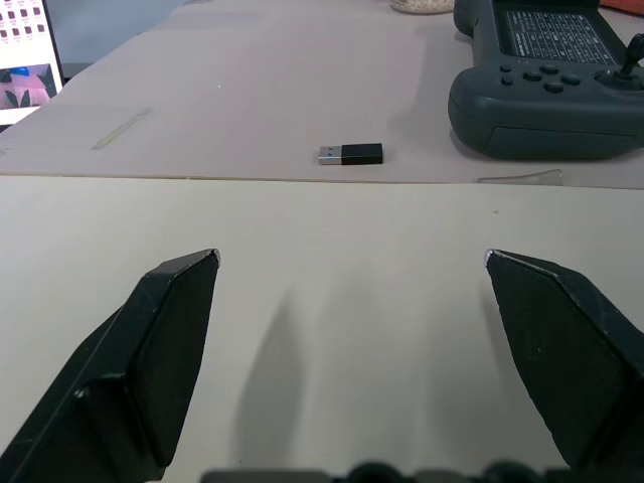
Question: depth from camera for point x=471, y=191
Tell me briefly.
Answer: Somewhere near 18.3cm.

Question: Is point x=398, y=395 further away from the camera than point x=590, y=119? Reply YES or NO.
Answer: NO

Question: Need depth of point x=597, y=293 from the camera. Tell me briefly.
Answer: 7.1cm, roughly.

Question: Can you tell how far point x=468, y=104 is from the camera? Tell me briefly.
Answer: 18.8cm or so.

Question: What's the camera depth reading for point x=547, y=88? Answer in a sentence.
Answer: It's about 17.7cm away.

